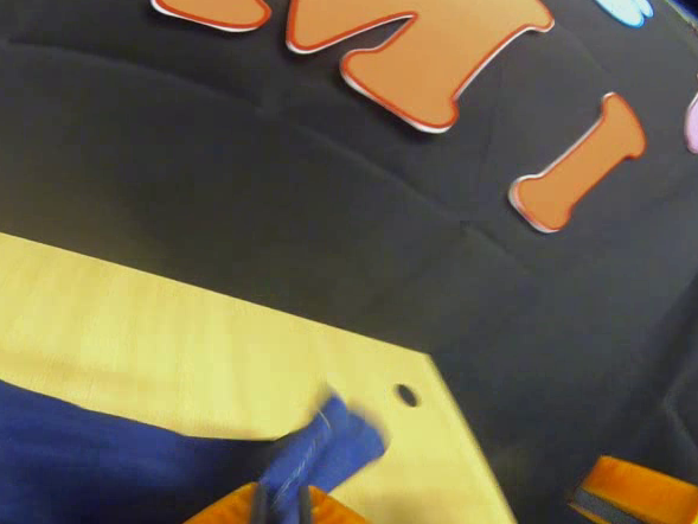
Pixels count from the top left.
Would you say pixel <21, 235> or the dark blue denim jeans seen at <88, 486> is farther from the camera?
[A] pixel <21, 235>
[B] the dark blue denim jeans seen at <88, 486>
A
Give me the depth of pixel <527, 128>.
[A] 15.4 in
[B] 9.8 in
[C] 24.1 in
A
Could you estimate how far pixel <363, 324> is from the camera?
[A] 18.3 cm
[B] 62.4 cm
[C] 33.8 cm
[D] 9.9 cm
B
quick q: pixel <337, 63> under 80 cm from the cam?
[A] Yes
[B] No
A
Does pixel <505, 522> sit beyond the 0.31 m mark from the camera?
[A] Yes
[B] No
A
